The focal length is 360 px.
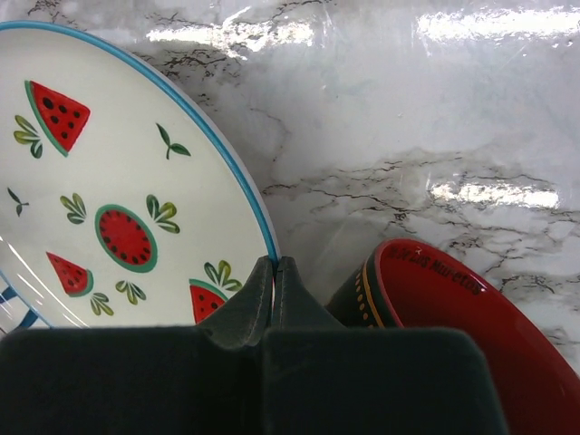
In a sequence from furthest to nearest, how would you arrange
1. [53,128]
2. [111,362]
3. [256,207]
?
[53,128] > [256,207] > [111,362]

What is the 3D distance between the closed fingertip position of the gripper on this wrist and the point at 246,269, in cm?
2.4

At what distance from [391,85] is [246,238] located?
0.307 ft

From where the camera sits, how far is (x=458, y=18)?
0.465 feet

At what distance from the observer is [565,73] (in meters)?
0.140

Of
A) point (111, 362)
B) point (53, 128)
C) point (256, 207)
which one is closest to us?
point (111, 362)

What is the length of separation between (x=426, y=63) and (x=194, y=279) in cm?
15.0

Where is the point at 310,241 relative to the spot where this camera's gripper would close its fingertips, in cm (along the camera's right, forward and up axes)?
(1.6, 4.8, 0.7)

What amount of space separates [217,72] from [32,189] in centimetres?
12.4

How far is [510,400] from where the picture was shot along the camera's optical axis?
16.1 cm

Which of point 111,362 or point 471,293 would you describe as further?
point 471,293

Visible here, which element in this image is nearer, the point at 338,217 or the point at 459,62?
the point at 459,62

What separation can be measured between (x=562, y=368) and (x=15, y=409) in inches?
7.56

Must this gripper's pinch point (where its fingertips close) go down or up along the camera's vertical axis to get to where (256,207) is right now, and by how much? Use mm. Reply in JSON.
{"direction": "up", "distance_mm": 24}

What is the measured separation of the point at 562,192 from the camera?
15.7cm

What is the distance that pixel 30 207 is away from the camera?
204 mm

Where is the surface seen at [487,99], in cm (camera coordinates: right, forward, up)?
(8.3, 15.0, 5.1)

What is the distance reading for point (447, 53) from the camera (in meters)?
0.147

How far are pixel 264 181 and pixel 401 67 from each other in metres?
0.085

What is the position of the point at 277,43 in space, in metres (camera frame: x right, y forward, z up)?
(-0.007, 0.162, 0.081)

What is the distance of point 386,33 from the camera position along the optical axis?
0.492ft

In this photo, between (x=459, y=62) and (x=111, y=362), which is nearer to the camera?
(x=111, y=362)

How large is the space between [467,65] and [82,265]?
23.1 centimetres

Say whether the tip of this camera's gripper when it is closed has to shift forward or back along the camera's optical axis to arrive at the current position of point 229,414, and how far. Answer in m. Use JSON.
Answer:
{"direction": "back", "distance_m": 0.097}

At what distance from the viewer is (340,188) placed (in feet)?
0.593

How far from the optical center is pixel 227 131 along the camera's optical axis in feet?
0.604

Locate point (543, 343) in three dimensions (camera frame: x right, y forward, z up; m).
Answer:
(0.112, 0.157, -0.055)
